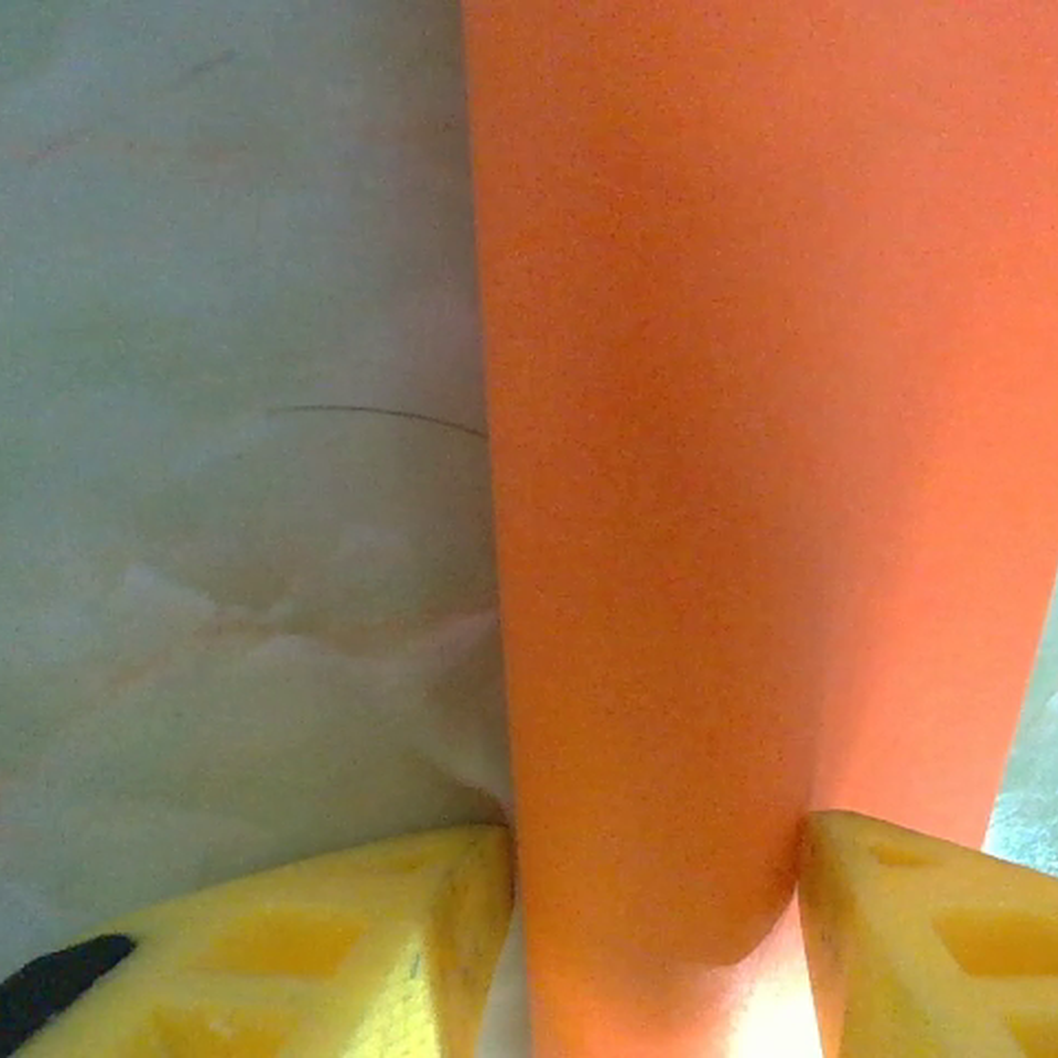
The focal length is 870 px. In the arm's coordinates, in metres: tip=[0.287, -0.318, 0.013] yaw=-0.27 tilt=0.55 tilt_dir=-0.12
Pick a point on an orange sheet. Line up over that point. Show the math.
Orange sheet: at (812, 247)
Spot straight below the gripper: (642, 799)
Error right in the picture: about 0.016 m
Error up in the picture: about 0.057 m
Picture right, in the arm's axes = (cos(yaw), sin(yaw)) = (cos(-0.27), sin(-0.27)) = (0.964, -0.267)
Picture up, in the arm's axes = (-sin(yaw), cos(yaw)) = (0.267, 0.964)
Move = error right * picture right + error up * picture up = 0.016 * (0.964, -0.267) + 0.057 * (0.267, 0.964) = (0.031, 0.051) m
New position = tip + move = (0.287, -0.318) + (0.031, 0.051) = (0.318, -0.267) m
Distance to move = sqrt(0.031^2 + 0.051^2) = 0.060 m
Already lined up (within 0.02 m)? 0.060 >= 0.02, so no
